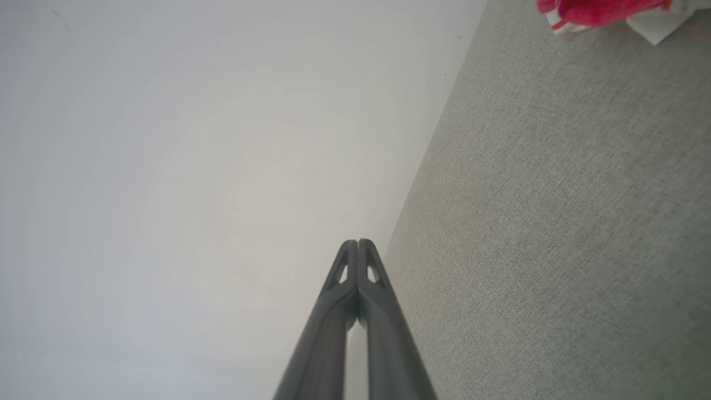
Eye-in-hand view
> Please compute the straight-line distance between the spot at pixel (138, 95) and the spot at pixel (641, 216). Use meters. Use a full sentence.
The actual distance between the spot at pixel (138, 95) and the spot at pixel (641, 216) is close to 0.651 meters.
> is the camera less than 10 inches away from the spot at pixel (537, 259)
Yes.
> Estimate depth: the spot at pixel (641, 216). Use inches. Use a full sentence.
The spot at pixel (641, 216) has a depth from the camera of 4.5 inches.
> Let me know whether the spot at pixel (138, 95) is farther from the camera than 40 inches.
No.
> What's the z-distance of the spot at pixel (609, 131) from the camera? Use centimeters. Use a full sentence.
Measured from the camera, the spot at pixel (609, 131) is 13.4 centimeters away.
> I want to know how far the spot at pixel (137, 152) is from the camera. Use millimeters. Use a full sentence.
The z-distance from the camera to the spot at pixel (137, 152) is 513 millimeters.
